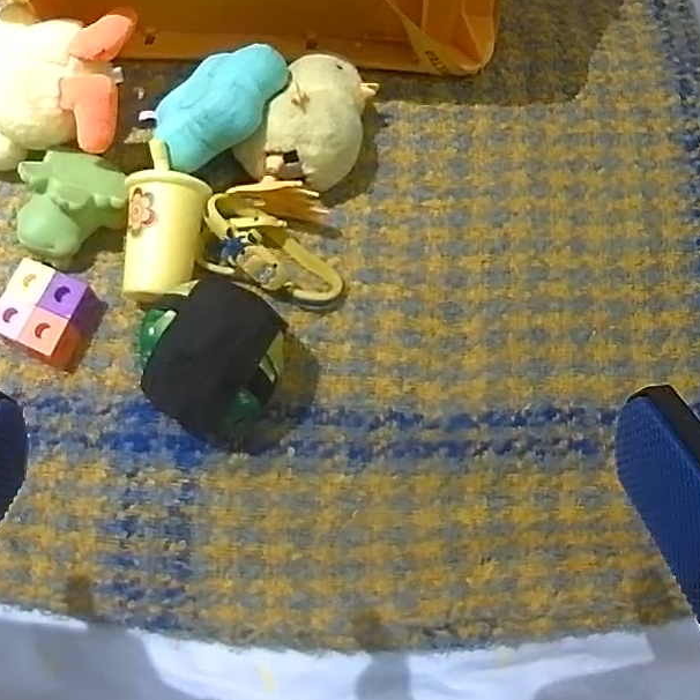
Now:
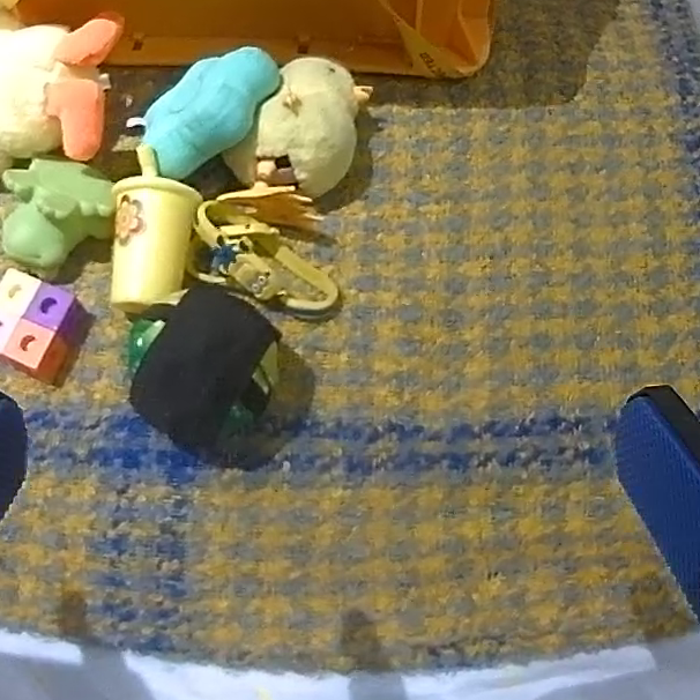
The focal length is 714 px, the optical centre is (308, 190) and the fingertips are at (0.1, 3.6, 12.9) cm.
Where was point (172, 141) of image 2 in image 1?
[183, 136]
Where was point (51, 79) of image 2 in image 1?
[65, 73]
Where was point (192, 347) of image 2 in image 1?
[200, 339]
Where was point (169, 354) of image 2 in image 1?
[179, 344]
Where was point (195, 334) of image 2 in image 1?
[204, 326]
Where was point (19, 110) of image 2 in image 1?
[33, 104]
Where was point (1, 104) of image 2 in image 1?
[16, 98]
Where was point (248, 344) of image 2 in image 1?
[255, 335]
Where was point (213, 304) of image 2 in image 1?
[221, 296]
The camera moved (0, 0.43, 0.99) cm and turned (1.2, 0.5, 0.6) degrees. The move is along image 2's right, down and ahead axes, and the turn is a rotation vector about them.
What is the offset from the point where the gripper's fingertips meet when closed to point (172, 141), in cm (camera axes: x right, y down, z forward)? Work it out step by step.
In image 1: (183, 136)
Lens distortion: small
Corrected for the turn = (183, 136) rotated by (-1.2, -0.5, -0.6) degrees = (176, 152)
Shift in y = 152 − 141 = 11 px
Pixels from centre = 152 − 190 = -38 px
Depth = (focal length × move down − pixels from centre × move ahead) / shift = (714 × 0.43 − (-38) × 0.99) / 11 = (307.02 − (-37.62)) / 11 = 344.64 / 11 = 31.3 cm
Right of the camera = (x − centre x) × depth / focal length = (172 − 308) × 31.3 / 714 = -6.0 cm
Down from the camera = (y − centre y) × depth / focal length = (141 − 190) × 31.3 / 714 = -2.1 cm
Offset = (right, down, depth) − fingertips = (-6.0, -2.1, 31.3) − (0.1, 3.6, 12.9) = (-6.1, -5.7, 18.4) cm
Between the fingers? no
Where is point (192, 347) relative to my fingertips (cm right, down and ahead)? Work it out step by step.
In image 1: (200, 339)
Lens distortion: small
Corrected for the turn = (200, 339) rotated by (-1.2, -0.5, -0.6) degrees = (195, 356)
Shift in y = 356 − 347 = 9 px, too small to triangulate
Depth by eye ≈ 25.0 cm
Right of the camera ≈ -4.2 cm
Down from the camera ≈ 5.7 cm
Offset = (right, down, depth) − fingertips = (-4.2, 5.7, 25.0) − (0.1, 3.6, 12.9) = (-4.3, 2.1, 12.1) cm
Between the fingers? no
